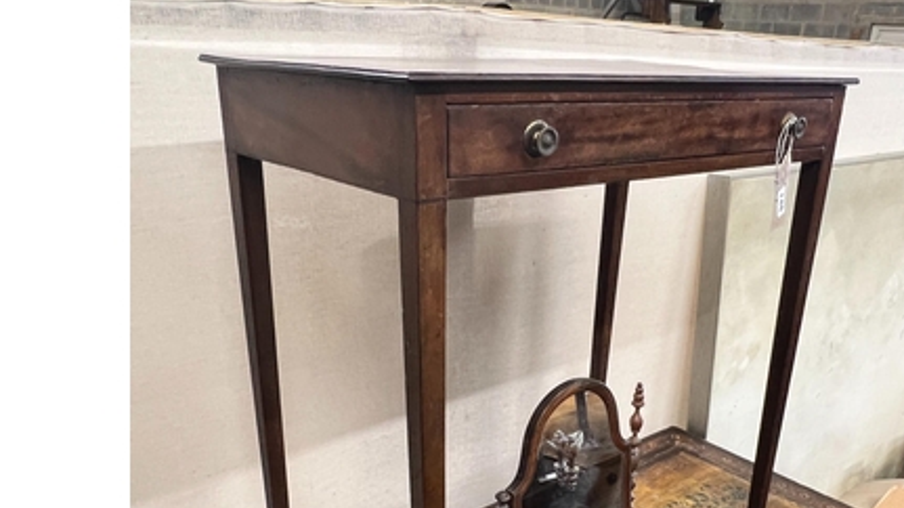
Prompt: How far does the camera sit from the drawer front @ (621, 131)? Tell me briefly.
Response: Looks like 1.14 metres.

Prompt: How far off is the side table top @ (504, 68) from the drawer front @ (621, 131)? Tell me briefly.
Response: Roughly 0.15 metres in a straight line.

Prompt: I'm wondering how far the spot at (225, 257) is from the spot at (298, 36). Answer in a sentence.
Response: I'd say 0.28 metres.

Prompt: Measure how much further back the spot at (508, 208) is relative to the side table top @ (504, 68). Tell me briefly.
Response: by 0.45 metres

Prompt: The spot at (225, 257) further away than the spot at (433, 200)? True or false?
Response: True.

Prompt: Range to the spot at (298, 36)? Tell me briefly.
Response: Approximately 1.33 metres.

